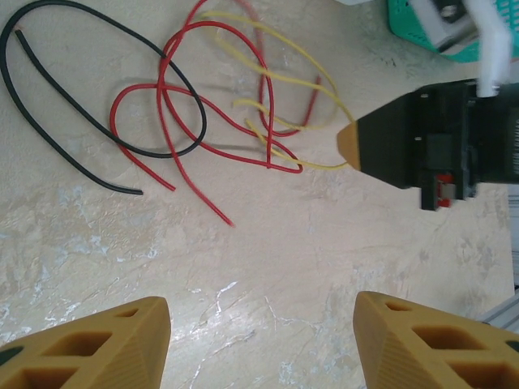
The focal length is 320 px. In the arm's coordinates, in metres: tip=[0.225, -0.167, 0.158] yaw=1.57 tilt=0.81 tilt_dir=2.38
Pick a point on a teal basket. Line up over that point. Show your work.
Teal basket: at (404, 24)
Spot straight below the gripper: (132, 259)
Error right in the picture ≈ 0.293 m
Error up in the picture ≈ 0.261 m
Picture right, in the arm's axes = (cos(yaw), sin(yaw)) = (cos(1.57), sin(1.57)) = (0.001, 1.000)
Picture up, in the arm's axes = (-sin(yaw), cos(yaw)) = (-1.000, 0.001)
Move = error right × picture right + error up × picture up = 0.293 × (0.001, 1.000) + 0.261 × (-1.000, 0.001) = (-0.261, 0.293) m
Target = tip + move = (0.225, -0.167) + (-0.261, 0.293) = (-0.036, 0.126) m
Length of the move = √((-0.261)² + 0.293²) = 0.392 m
Lined up before the move (within 0.02 m)? 0.392 ≥ 0.02, so no
